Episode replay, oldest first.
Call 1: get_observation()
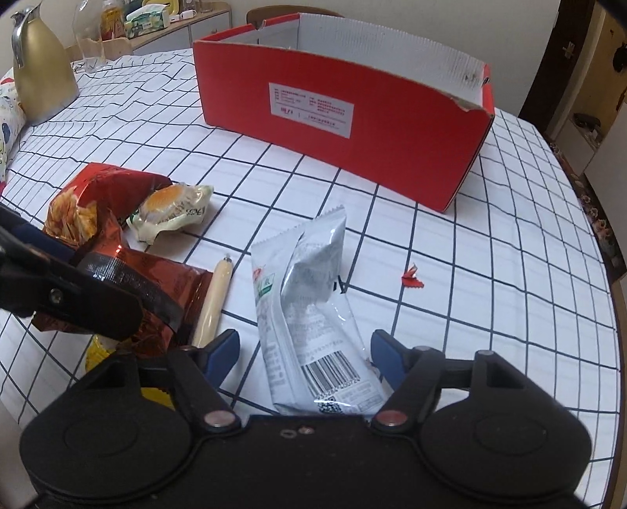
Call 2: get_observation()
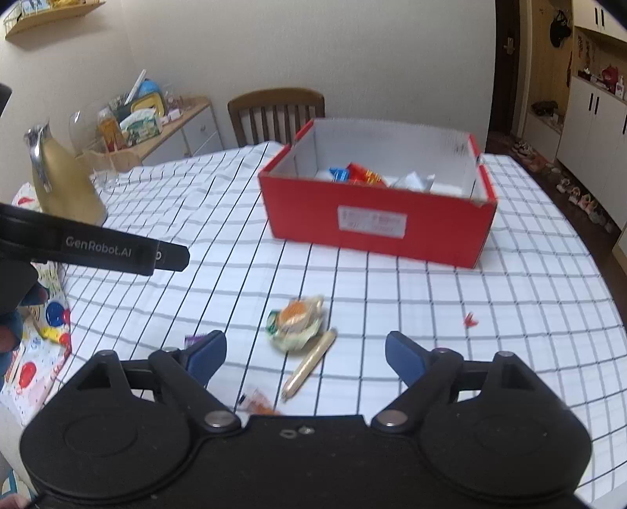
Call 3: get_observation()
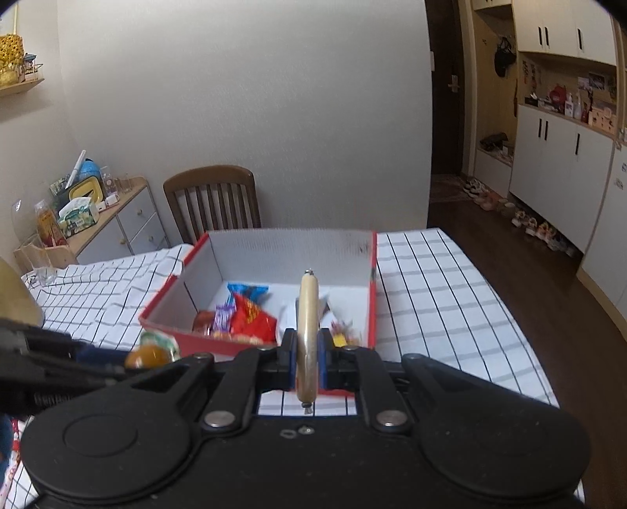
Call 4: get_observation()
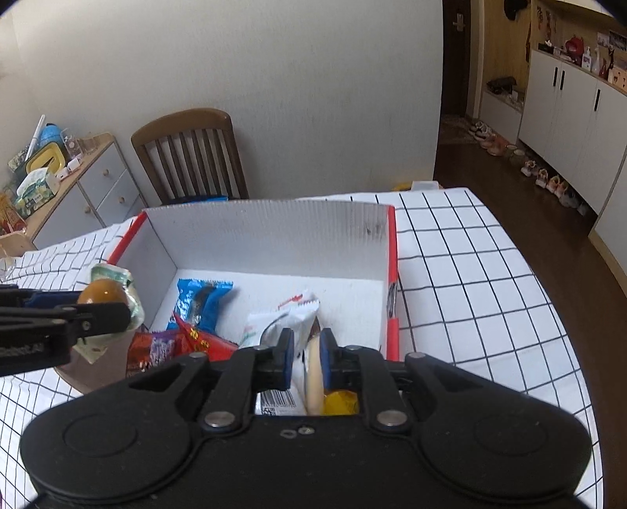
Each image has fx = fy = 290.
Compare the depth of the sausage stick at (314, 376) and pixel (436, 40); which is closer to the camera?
the sausage stick at (314, 376)

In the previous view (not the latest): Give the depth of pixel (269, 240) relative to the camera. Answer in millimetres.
approximately 456 mm

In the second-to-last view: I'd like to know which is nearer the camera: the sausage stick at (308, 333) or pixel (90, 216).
the sausage stick at (308, 333)

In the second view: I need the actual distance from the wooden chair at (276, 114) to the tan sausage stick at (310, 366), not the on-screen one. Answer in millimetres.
approximately 1162 mm

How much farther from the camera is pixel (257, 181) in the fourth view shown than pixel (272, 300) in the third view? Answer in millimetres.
659 mm

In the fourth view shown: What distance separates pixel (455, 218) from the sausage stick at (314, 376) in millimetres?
approximately 302 mm

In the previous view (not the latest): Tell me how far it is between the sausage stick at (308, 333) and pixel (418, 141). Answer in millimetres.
approximately 1230 mm

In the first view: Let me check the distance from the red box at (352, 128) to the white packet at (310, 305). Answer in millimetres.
approximately 147 mm

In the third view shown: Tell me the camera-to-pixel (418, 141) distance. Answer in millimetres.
approximately 1108 mm

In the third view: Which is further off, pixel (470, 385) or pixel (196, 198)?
pixel (196, 198)

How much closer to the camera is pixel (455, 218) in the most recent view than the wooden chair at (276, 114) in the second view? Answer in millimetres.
760 mm

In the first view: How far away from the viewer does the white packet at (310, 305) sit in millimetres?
approximately 161 mm

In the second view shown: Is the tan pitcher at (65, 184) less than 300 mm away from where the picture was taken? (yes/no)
no

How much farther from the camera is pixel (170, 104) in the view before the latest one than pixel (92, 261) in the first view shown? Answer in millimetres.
843 mm

